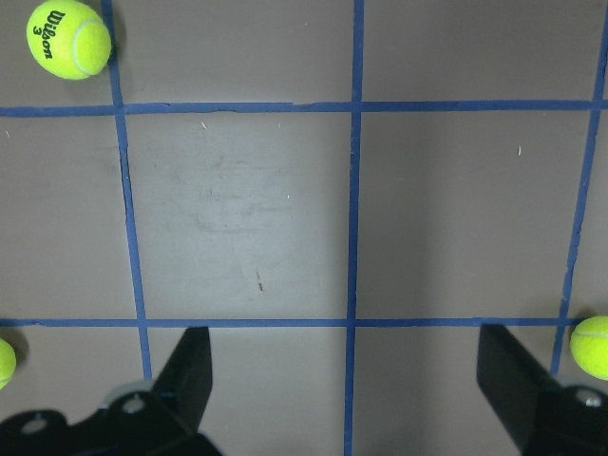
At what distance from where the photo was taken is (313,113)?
447 mm

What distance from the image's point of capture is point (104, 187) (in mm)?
469

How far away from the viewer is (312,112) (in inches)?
17.60

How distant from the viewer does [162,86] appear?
441 mm

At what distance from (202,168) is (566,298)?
1.396 feet

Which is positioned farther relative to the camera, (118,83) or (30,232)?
(30,232)

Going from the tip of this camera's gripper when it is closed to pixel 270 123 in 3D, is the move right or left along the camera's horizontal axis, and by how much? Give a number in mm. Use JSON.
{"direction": "left", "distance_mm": 54}

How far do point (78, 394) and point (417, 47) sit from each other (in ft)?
1.80

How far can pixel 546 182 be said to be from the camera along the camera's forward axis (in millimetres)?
464

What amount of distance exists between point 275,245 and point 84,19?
0.27m

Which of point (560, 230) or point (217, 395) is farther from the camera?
point (217, 395)

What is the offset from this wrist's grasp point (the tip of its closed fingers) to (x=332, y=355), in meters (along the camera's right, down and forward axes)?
(0.012, 0.112, 0.360)

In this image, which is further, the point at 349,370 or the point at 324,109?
the point at 349,370

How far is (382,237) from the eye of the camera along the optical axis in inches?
18.95

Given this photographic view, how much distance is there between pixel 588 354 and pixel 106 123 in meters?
0.56

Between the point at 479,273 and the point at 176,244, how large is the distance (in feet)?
1.10

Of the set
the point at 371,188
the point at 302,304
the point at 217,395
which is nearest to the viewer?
the point at 371,188

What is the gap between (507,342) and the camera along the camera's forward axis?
0.13 m

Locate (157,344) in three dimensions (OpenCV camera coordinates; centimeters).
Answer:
(-18.0, 13.7, 51.8)

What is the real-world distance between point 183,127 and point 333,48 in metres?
0.17

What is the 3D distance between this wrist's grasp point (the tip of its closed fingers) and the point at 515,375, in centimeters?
6.0

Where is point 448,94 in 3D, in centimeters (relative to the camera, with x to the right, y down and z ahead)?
(13.6, -13.1, 44.1)

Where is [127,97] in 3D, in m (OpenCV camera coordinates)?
(-0.184, -0.129, 0.445)

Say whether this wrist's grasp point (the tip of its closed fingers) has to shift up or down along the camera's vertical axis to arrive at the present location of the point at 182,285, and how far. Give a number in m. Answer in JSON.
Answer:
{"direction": "down", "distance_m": 0.027}

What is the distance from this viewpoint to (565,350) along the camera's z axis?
20.25 inches

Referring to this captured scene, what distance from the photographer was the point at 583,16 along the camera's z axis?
0.42 m

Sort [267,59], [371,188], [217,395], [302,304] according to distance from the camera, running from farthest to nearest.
[217,395] → [302,304] → [371,188] → [267,59]
